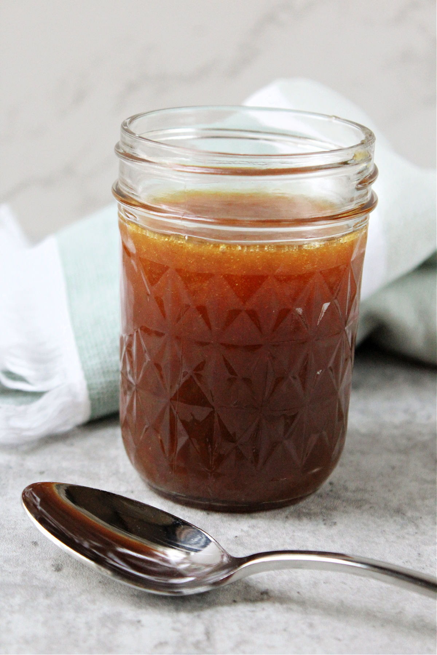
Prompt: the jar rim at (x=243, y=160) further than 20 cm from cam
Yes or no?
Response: yes

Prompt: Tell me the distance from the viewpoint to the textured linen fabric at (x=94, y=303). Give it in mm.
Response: About 374 mm.

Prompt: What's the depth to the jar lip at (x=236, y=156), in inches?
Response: Depth: 11.1 in.

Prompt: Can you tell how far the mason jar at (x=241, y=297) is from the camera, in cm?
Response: Roughly 29.0 cm from the viewpoint.

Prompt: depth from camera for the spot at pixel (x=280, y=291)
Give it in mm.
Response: I'd say 290 mm.

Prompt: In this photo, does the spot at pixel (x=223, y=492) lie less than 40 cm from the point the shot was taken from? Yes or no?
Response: yes

